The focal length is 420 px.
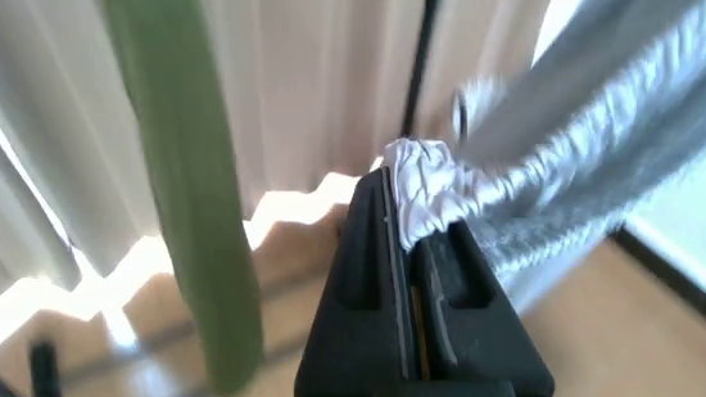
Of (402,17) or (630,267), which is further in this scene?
(630,267)

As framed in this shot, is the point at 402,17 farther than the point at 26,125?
Yes

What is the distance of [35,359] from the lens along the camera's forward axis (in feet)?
2.81

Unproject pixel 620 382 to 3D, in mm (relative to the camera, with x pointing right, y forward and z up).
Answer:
(638, 960, -438)

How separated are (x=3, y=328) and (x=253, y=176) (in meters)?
0.62

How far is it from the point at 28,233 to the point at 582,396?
1.25 metres

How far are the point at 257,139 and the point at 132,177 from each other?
0.27 meters

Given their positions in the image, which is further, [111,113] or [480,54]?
[480,54]

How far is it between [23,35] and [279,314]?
70.3 cm

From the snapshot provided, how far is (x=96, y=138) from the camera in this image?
79.0 cm

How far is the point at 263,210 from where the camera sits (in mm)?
1140

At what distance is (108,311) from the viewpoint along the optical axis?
95.3 centimetres

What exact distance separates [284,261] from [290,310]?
13.8 centimetres

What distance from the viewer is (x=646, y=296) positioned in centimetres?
113.0

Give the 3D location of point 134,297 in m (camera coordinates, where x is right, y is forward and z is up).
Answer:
(-0.509, 0.982, -0.231)

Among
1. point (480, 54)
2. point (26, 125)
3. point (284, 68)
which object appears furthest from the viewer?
point (480, 54)

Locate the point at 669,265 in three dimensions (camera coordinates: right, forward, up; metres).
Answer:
(0.893, 1.134, -0.189)

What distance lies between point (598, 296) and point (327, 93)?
906 mm

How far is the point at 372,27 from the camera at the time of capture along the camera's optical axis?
92.8 centimetres

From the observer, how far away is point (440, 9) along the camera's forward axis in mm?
982

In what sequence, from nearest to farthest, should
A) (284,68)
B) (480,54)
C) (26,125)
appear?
(26,125) → (284,68) → (480,54)

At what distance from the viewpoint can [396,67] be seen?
103.8 centimetres

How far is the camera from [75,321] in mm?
929
